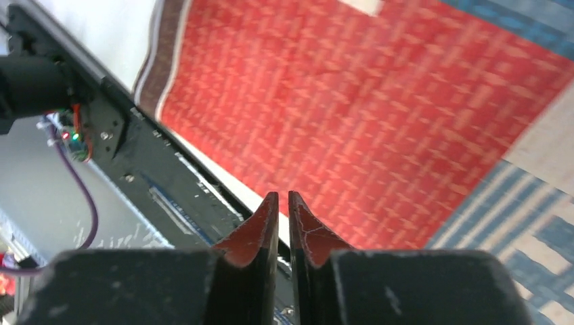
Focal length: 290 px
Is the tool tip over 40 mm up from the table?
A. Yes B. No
A
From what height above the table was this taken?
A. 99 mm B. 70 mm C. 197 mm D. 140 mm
C
